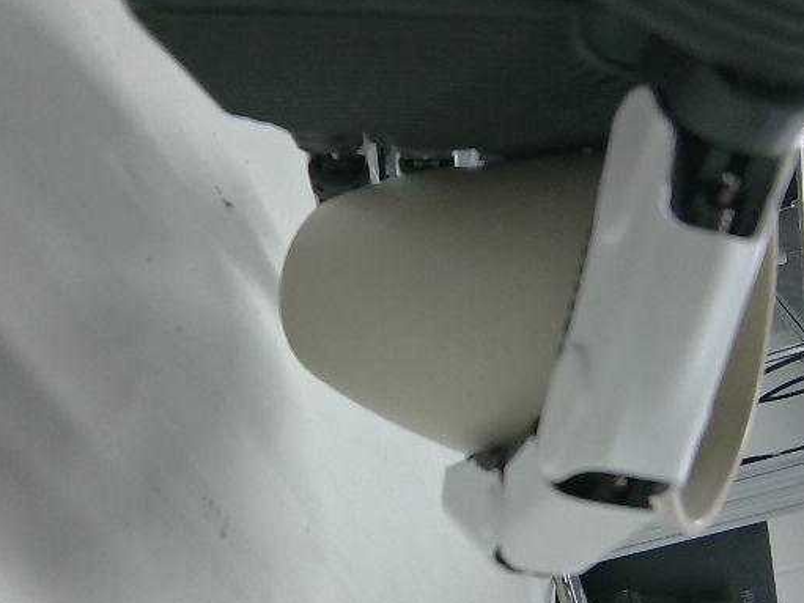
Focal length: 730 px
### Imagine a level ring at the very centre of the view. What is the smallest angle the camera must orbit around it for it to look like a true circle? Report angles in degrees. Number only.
79

